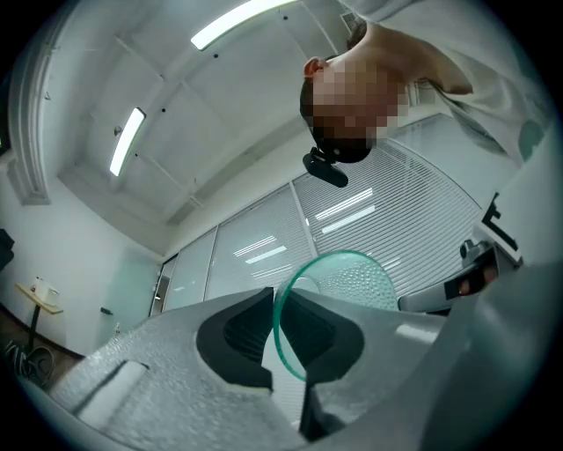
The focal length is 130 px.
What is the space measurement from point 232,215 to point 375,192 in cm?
151.4

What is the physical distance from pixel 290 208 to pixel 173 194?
8.973 feet

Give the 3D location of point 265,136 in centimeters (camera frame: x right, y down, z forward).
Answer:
(-22.5, -136.0, 181.5)

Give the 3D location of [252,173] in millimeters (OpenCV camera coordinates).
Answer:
(-438, -837, 2055)

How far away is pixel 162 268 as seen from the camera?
7.502ft

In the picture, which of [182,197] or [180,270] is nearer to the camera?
[180,270]

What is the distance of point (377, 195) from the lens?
0.783 meters

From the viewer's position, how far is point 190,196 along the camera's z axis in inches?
87.92

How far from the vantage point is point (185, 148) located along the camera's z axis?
1.799m

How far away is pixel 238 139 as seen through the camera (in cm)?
185.7

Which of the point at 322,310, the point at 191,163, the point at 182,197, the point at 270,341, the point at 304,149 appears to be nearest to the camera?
the point at 322,310

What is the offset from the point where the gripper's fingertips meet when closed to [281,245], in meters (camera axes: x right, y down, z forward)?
(0.008, 0.105, 0.885)

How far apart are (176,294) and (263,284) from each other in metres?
1.446

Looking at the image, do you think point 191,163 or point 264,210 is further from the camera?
point 191,163

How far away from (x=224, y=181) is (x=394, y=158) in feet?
8.745

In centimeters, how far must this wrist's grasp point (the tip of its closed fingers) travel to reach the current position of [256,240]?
109.4

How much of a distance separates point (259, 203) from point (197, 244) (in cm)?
115.7

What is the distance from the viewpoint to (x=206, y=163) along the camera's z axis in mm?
2089

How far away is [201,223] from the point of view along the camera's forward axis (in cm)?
209.4

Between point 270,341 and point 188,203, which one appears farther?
point 188,203

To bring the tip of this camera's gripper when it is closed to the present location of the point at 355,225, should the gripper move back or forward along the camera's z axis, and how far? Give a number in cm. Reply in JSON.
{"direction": "forward", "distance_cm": 65.8}

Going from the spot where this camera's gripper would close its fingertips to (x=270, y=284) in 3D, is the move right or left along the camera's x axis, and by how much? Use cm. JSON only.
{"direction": "left", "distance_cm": 7.2}

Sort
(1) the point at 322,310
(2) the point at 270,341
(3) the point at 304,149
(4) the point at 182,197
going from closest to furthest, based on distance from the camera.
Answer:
(1) the point at 322,310 → (2) the point at 270,341 → (3) the point at 304,149 → (4) the point at 182,197

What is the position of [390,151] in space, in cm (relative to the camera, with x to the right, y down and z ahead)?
(99.2, -66.2, 89.9)

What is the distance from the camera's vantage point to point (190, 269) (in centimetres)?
150.3

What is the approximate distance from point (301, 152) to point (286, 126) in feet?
2.530

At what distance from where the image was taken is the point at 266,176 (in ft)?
5.689
